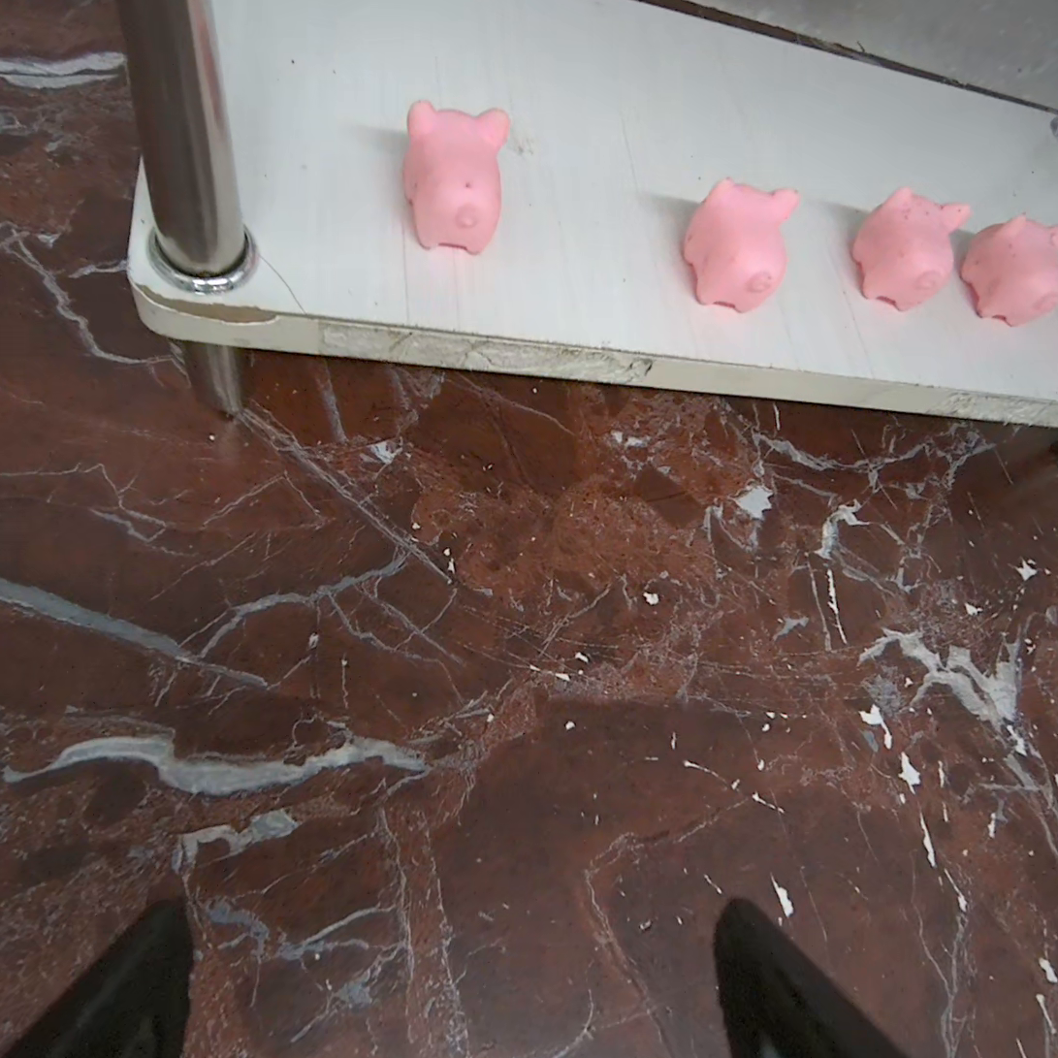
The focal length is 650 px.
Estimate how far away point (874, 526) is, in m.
0.318
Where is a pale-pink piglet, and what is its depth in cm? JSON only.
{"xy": [731, 242], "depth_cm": 22.9}
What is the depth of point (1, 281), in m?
0.250
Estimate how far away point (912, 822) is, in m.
0.264
